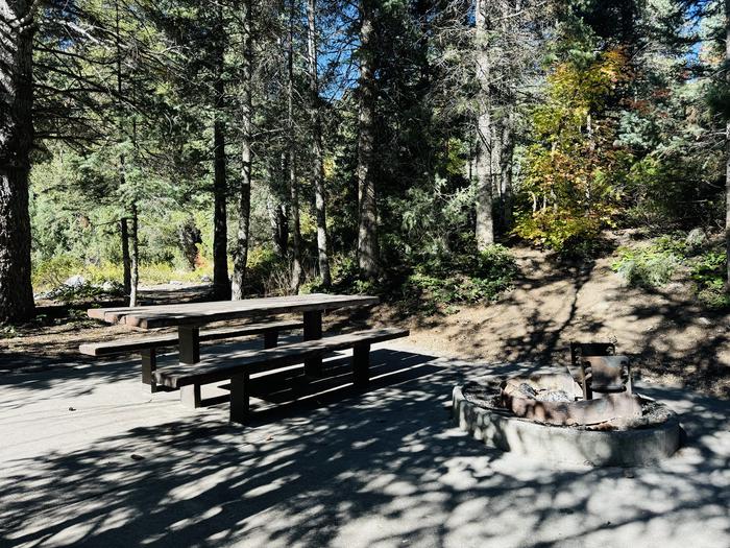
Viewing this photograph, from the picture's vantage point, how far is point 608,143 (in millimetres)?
13375

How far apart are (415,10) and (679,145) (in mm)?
9784

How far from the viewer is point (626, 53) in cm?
1689

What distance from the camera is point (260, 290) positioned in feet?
54.2

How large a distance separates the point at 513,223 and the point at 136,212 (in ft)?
38.0

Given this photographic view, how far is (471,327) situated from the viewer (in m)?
9.59

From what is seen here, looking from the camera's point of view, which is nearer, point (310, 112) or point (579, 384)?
point (579, 384)

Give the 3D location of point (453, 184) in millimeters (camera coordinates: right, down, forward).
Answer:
(2734, -2783, 15891)

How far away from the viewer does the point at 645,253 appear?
33.9 feet

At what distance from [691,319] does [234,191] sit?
13.6 metres

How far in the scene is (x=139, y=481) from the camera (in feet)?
12.2

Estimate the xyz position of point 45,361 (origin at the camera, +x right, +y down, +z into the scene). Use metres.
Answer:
(-4.91, 1.35, 7.88)

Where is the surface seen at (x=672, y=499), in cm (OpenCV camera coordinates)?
(203, 149, 338)

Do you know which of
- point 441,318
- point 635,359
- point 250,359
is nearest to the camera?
point 250,359

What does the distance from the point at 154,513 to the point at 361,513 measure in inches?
51.5

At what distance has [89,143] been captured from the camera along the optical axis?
12.1m

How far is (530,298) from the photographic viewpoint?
1032cm

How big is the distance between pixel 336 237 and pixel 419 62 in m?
6.32

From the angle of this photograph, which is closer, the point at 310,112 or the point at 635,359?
the point at 635,359

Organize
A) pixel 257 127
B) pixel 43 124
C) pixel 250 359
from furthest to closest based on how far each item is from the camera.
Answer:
1. pixel 257 127
2. pixel 43 124
3. pixel 250 359

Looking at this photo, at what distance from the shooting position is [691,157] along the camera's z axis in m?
10.0

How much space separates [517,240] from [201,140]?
1098 centimetres
